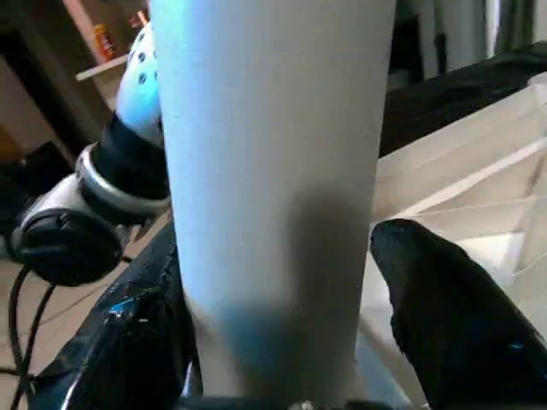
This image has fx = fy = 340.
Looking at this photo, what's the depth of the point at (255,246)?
65 millimeters.
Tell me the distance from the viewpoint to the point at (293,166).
60 millimeters.
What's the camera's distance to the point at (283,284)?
69 millimeters.
